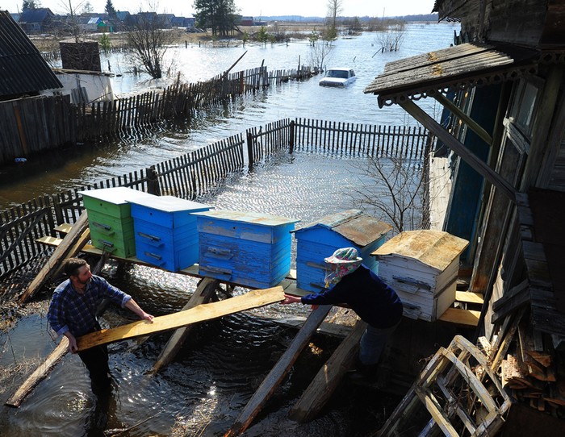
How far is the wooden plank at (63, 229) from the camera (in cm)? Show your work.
Endpoints: (54, 228), (71, 228)
Real size: about 31.8 cm
Apparent size = 71 - 54 = 17 px
Focal length: about 470 px
Depth = focal length * real size / apparent size = 470 * 31.8 / 17 = 879.2 cm
